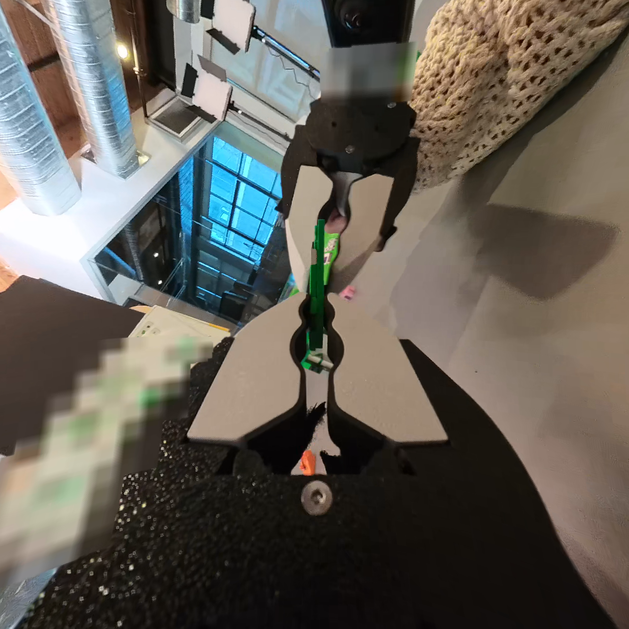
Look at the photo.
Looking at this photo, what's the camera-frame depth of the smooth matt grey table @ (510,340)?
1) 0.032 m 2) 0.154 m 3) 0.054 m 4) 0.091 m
2
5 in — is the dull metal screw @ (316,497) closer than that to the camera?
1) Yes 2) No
1
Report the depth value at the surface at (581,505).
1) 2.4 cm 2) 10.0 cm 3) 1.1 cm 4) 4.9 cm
2
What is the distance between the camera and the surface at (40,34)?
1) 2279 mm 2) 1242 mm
1
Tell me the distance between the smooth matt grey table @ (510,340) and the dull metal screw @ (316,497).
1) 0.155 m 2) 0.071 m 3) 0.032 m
1
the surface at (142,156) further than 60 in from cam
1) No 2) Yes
2
